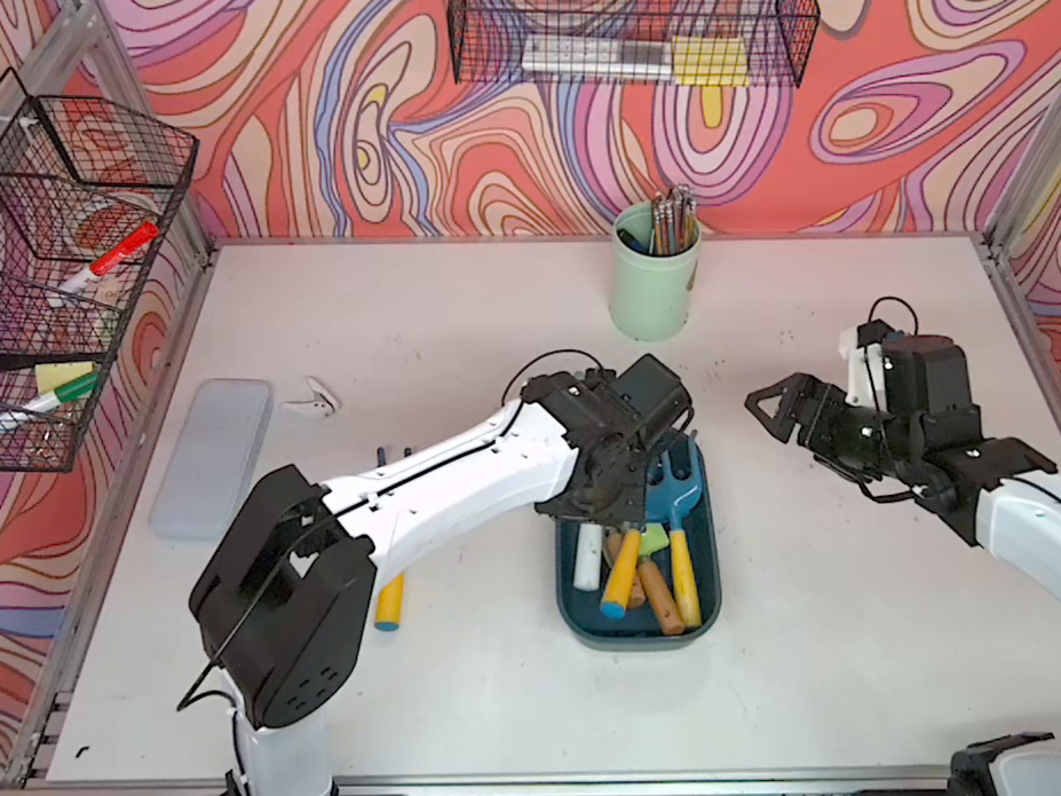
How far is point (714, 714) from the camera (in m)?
0.826
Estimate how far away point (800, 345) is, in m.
1.118
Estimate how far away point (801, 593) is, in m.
0.896
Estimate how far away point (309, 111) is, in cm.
110.4
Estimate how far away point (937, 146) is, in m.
1.153
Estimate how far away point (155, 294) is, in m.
1.158
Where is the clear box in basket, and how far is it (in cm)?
(573, 60), 83.8 cm
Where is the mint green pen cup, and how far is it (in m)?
(655, 245), 1.060 m
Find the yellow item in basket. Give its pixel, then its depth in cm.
(723, 53), 92.6 cm
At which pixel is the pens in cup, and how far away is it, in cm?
(672, 222), 102.9 cm
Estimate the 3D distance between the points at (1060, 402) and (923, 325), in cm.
20.2
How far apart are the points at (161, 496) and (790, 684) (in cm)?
71.4
